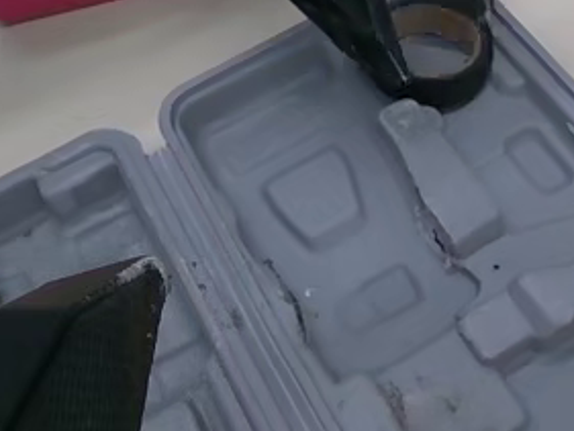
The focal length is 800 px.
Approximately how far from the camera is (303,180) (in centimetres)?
25.0

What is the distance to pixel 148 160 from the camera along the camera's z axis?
0.257 m

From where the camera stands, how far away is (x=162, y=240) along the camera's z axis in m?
0.240

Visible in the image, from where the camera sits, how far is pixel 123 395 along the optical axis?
0.090 metres

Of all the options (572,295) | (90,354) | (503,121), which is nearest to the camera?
(90,354)

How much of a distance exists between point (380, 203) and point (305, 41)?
6.5 centimetres

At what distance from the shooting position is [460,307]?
8.70 inches

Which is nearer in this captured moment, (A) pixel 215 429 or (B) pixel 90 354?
(B) pixel 90 354

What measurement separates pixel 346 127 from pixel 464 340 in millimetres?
80

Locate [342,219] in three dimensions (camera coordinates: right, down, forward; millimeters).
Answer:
(17, 1, 241)

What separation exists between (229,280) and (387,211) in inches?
2.01

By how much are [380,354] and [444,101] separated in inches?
3.33

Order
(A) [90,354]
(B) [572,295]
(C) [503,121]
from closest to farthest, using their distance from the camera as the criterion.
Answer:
(A) [90,354], (B) [572,295], (C) [503,121]

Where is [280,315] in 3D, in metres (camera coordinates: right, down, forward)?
(-0.002, 0.028, 0.227)

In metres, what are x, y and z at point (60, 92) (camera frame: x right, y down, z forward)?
(-0.082, -0.044, 0.298)

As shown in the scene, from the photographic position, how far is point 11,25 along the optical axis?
32.2 cm

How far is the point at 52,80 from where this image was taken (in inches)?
11.89

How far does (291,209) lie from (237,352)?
0.050m

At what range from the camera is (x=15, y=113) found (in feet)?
0.979

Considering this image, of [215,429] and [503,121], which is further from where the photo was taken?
[503,121]

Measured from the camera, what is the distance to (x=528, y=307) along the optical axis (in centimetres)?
21.1

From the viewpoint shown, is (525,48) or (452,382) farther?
(525,48)
